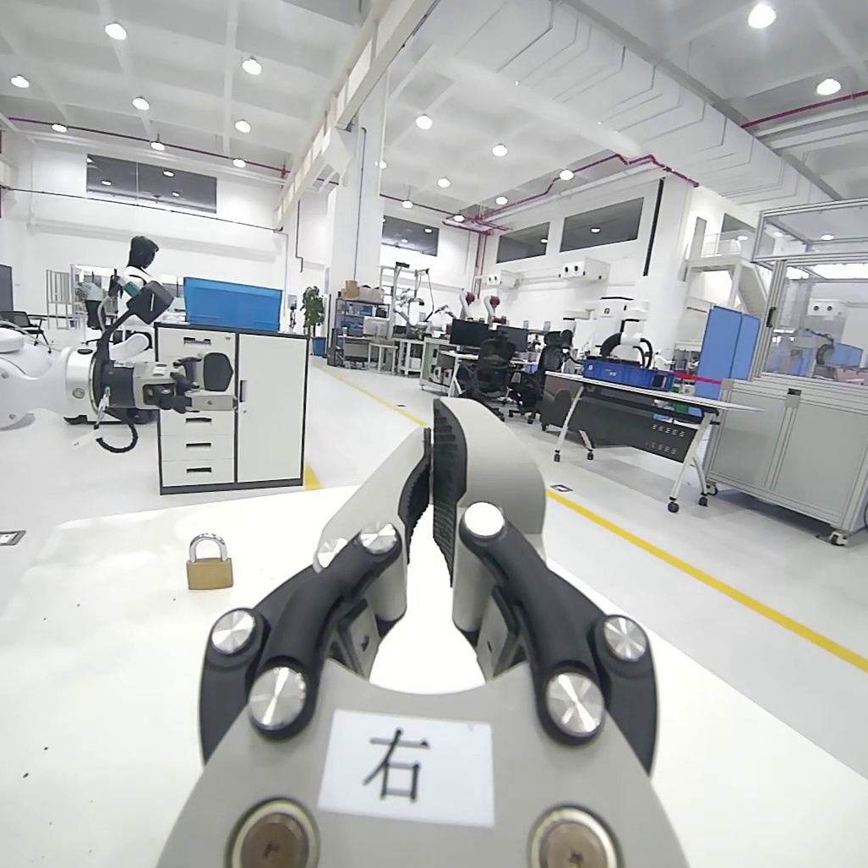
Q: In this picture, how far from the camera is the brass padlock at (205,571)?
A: I'd say 43.5 centimeters.
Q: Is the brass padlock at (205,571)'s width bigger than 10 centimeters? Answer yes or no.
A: no
